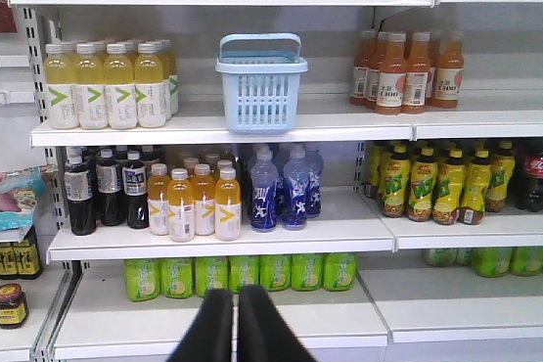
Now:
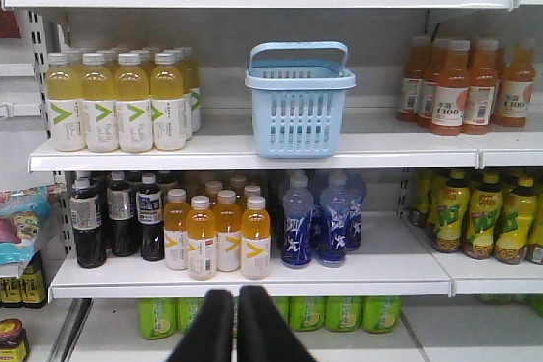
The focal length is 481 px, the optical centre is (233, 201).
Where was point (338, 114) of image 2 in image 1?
[293, 95]
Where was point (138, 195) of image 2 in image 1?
[124, 169]
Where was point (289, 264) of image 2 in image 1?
[257, 228]
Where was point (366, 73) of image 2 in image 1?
[323, 64]
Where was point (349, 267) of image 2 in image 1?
[309, 230]
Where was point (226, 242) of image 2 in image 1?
[202, 209]
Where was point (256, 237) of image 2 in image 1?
[228, 203]
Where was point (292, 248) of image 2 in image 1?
[259, 213]
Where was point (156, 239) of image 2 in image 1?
[140, 209]
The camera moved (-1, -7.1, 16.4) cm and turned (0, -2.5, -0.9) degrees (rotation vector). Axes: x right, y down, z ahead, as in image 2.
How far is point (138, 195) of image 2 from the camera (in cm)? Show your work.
Match in image 1: (124, 169)
Lens distortion: small
Without the rotation = (124, 169) rotated by (0, 2.5, 0.9) degrees = (146, 168)
Shift in y = 168 - 195 = -27 px
Pixels from centre = 168 - 201 = -33 px
Depth = (focal length × move down - pixels from centre × move ahead) / shift = (481 × (-7.1) - (-33) × 16.4) / (-27) = (-3415.1 - (-541.2)) / (-27) = -2873.9 / (-27) = 106.4 cm
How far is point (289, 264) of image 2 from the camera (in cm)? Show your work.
Match in image 1: (257, 228)
Lens distortion: small
Without the rotation = (257, 228) rotated by (0, 2.5, 0.9) degrees = (278, 229)
Shift in y = 229 - 264 = -35 px
Pixels from centre = 229 - 201 = 28 px
Depth = (focal length × move down - pixels from centre × move ahead) / shift = (481 × (-7.1) - 28 × 16.4) / (-35) = (-3415.1 - 459.2) / (-35) = -3874.3 / (-35) = 110.7 cm
